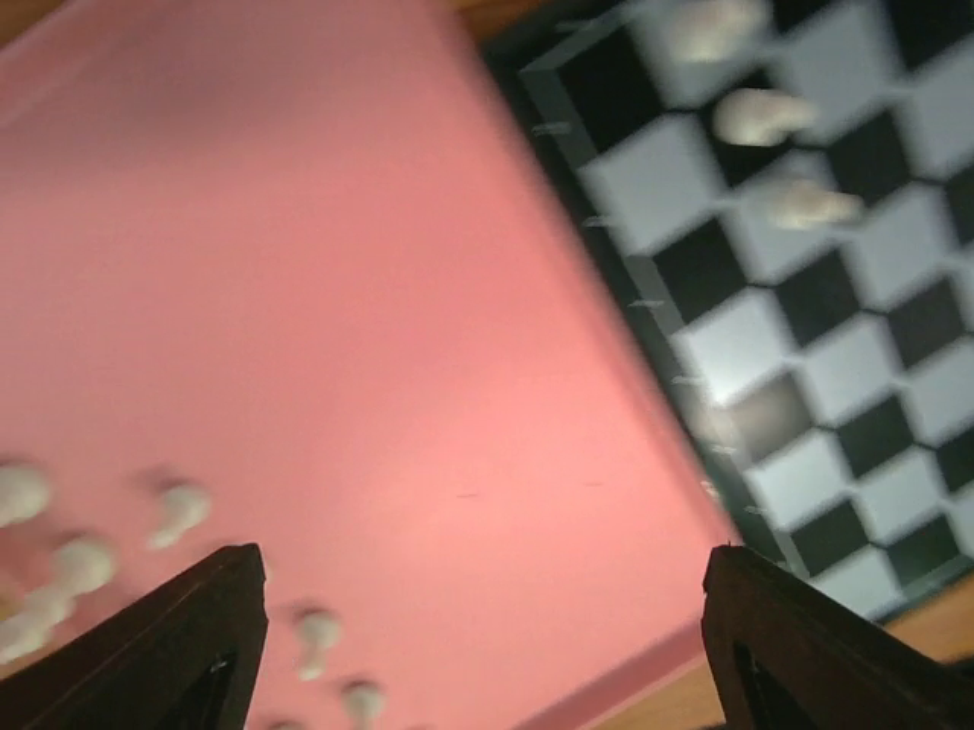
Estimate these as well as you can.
In the end effector's frame, what displacement reaches the pink tray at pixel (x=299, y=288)? Tell me briefly.
6.1cm left, 1.4cm up and 11.4cm forward from the fingertips.
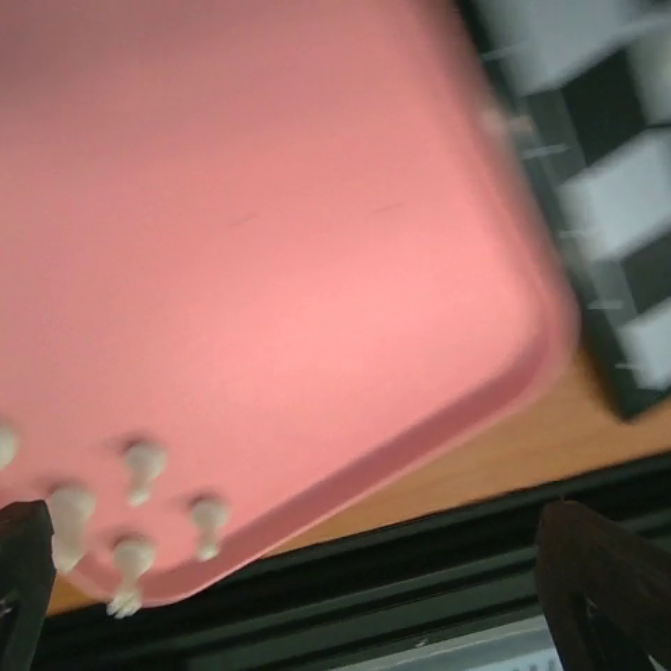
In the end effector's frame, what displacement reaches the pink tray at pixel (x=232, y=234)? Tell me briefly.
2.1cm left, 2.7cm up and 10.5cm forward from the fingertips.
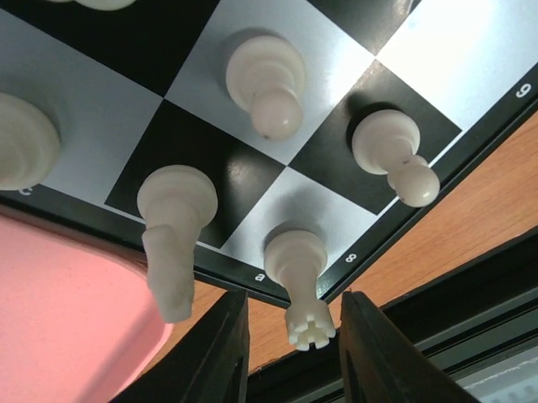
In the end effector's frame, what displacement reaches the board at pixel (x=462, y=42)? Tell me briefly.
3.5cm right, 6.6cm up and 1.1cm forward from the fingertips.
